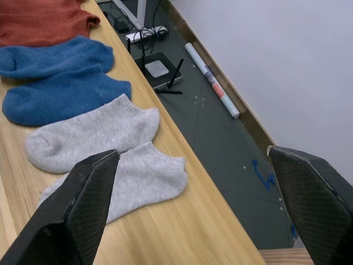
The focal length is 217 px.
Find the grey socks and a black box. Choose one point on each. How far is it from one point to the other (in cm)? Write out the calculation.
Grey socks: pixel (94, 135), depth: about 31.6 cm
Black box: pixel (158, 67), depth: about 120.5 cm
Gap in the image plane: about 36.1 cm
Depth gap = 120.5 - 31.6 = 88.9 cm
Distance = sqrt(gap in the image plane^2 + depth gap^2) = sqrt(36.1^2 + 88.9^2) = 96.0 cm
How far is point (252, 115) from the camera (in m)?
1.171
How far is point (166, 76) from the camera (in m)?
1.186
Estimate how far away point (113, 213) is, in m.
0.275
